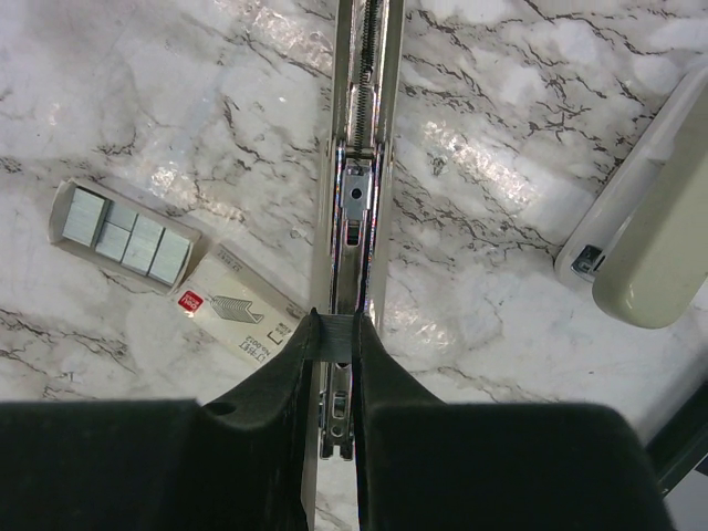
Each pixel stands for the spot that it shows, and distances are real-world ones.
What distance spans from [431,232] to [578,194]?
0.067 meters

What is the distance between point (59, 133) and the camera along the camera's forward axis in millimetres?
183

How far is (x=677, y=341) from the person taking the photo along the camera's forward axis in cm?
21.6

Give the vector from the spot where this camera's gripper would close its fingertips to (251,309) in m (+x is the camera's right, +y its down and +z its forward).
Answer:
(-0.040, -0.001, 0.043)

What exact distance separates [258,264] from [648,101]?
18.3 cm

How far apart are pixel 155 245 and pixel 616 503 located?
0.645ft

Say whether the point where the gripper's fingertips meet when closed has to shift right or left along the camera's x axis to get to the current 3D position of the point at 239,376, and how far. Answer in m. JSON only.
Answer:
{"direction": "left", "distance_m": 0.054}

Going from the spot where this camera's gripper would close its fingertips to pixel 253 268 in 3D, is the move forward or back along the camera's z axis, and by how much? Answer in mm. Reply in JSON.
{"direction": "forward", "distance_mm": 53}

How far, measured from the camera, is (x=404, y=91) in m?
0.178

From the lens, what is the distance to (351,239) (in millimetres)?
170

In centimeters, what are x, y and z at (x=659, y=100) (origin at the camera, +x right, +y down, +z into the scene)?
(12.7, -7.0, 18.0)

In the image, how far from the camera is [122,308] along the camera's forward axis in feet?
0.686

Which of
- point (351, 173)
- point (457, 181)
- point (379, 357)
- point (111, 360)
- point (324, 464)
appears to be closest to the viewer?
point (379, 357)

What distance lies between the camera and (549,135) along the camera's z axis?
184 millimetres

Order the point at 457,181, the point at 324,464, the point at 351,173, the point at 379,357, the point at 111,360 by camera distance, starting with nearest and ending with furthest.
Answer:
1. the point at 379,357
2. the point at 351,173
3. the point at 457,181
4. the point at 111,360
5. the point at 324,464

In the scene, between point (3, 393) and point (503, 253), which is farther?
point (3, 393)

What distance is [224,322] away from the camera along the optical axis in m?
0.194

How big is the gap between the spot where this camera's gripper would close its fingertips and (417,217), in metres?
0.071

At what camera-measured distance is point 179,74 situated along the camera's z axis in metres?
0.176

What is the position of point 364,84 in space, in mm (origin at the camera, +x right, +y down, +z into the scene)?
(3, -66, 156)

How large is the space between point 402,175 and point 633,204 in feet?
0.323

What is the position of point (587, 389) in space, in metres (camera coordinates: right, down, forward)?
(0.121, 0.064, 0.225)

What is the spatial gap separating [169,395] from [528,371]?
186mm

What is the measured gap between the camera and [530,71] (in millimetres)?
176

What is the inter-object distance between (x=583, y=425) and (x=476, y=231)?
172 mm

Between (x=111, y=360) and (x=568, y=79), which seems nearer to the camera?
(x=568, y=79)
